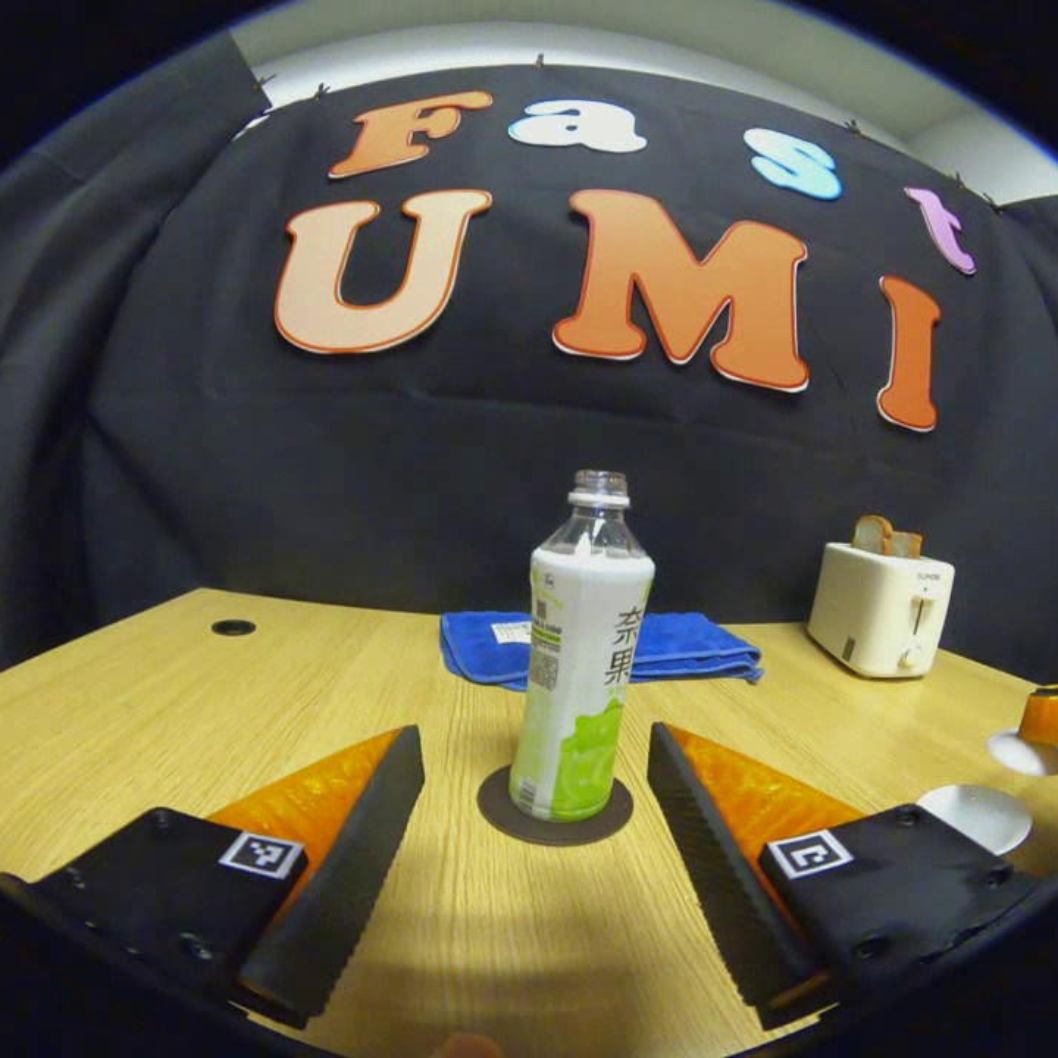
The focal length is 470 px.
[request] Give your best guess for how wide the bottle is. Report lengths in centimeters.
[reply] 4.9 cm
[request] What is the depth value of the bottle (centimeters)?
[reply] 19.4 cm
